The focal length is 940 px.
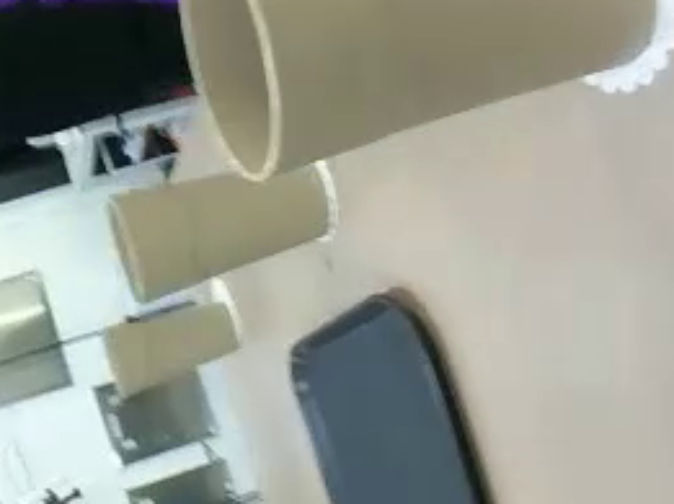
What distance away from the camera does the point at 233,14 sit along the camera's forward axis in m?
0.339

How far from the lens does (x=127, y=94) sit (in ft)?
8.390

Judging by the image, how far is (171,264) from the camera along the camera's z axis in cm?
65.7

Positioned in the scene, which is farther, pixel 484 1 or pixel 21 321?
pixel 21 321

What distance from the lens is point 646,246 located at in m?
0.379

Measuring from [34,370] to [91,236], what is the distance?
723 millimetres

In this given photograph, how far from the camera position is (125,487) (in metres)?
4.190

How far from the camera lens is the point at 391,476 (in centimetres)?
73.0

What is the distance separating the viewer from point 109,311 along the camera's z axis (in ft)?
14.480

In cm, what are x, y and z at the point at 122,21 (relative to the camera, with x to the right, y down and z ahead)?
(-56.0, -63.2, 244.4)

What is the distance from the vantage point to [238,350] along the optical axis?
1144 mm

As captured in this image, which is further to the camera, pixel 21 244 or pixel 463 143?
pixel 21 244

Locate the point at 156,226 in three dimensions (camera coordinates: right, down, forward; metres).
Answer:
(-0.126, -0.019, 0.651)

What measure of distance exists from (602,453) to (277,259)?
0.484m

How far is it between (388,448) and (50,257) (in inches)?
156.80

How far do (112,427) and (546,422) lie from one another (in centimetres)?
400.8

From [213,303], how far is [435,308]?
0.587 m

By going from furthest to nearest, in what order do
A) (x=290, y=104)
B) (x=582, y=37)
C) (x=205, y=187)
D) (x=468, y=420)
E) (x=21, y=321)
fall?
(x=21, y=321)
(x=205, y=187)
(x=468, y=420)
(x=582, y=37)
(x=290, y=104)

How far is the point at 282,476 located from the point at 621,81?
0.843 meters

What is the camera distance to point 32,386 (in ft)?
13.880

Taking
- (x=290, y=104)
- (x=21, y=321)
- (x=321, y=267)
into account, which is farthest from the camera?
(x=21, y=321)

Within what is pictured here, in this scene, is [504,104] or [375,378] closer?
[504,104]

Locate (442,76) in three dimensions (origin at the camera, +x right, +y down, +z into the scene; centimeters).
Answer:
(3.4, -5.7, 29.8)
